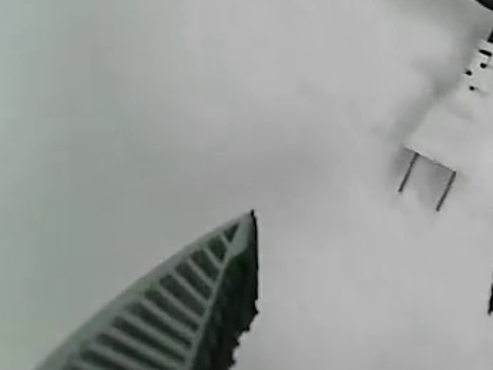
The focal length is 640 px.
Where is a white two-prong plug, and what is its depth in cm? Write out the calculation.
Position in the image: (446, 138)
Opposite edges: (432, 106), (480, 141)
Apparent size = sqrt((480 - 432)^2 + (141 - 106)^2) = 59 px
Real size: about 1.9 cm
Depth = focal length * real size / apparent size = 640 * 1.9 / 59 = 20.6 cm
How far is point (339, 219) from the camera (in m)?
0.230
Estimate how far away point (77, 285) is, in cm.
28.2
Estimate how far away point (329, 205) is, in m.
0.231
